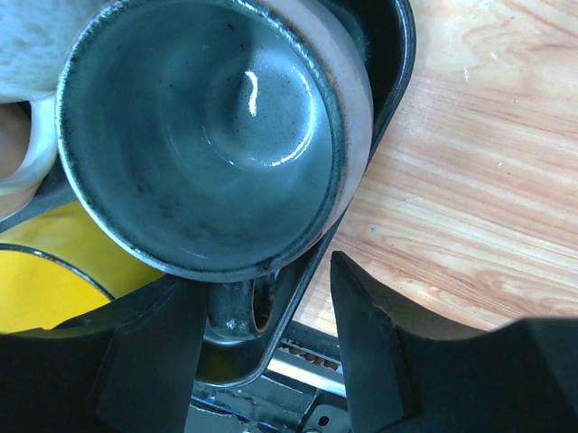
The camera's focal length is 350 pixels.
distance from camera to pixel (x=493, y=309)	0.195 m
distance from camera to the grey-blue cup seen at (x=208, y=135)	0.158 m
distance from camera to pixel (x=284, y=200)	0.140 m
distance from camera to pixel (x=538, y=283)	0.184 m
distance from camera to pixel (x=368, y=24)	0.143 m
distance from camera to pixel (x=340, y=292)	0.123 m
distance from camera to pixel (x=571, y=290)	0.183 m
